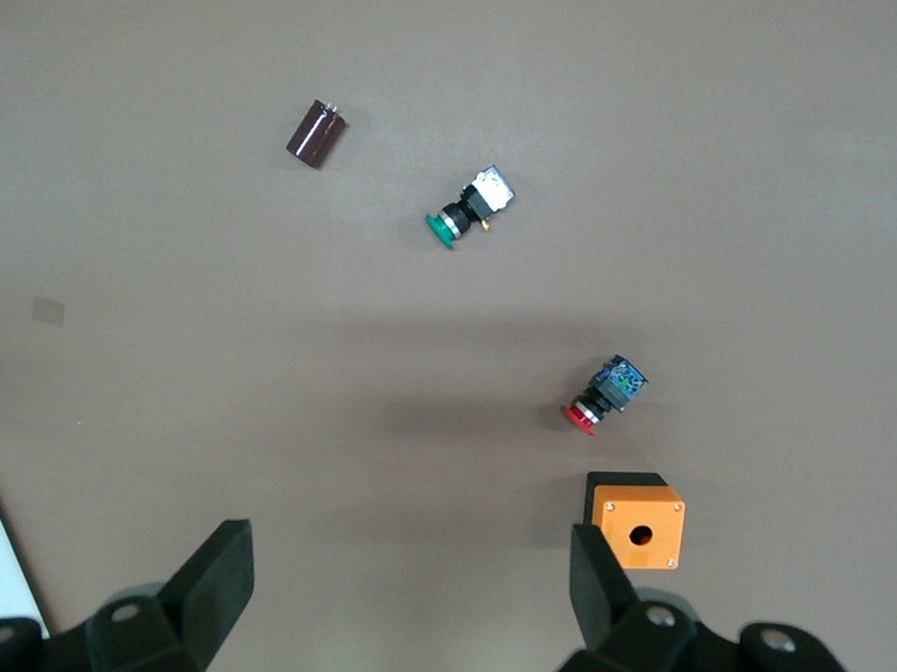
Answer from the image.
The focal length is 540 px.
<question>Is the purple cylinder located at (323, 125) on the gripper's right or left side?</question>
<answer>left</answer>
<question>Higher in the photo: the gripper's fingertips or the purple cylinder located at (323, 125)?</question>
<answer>the purple cylinder located at (323, 125)</answer>
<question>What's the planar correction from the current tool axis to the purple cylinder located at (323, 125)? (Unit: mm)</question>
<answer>left by 98 mm, up by 208 mm</answer>
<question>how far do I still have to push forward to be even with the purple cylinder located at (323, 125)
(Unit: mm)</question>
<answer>333 mm</answer>
